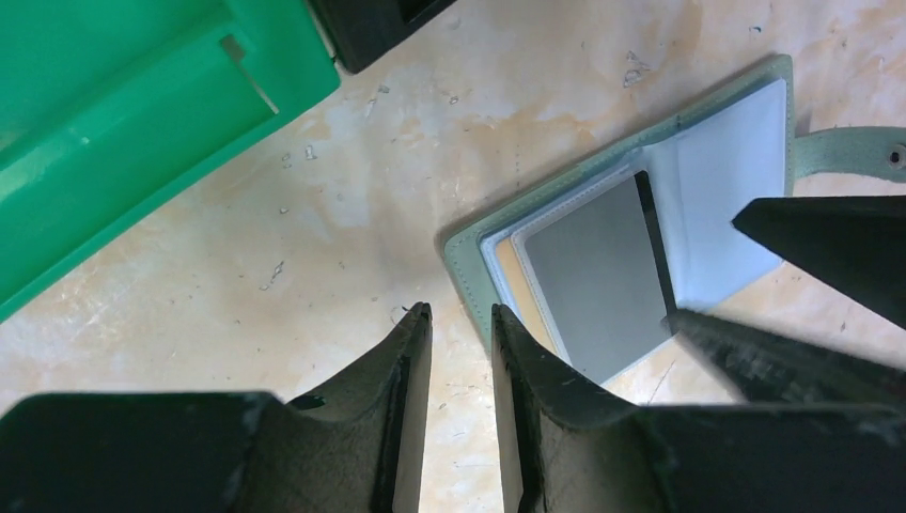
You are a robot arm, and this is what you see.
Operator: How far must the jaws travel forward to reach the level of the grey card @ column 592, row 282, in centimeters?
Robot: 2.8
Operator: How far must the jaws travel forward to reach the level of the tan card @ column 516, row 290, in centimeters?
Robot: 2.1
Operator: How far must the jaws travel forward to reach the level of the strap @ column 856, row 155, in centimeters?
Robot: 7.4
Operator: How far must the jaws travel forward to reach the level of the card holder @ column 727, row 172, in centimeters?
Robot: 6.8
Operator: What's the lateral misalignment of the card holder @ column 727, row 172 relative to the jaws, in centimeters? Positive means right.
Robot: 11.0
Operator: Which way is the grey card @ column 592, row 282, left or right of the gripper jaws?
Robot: right
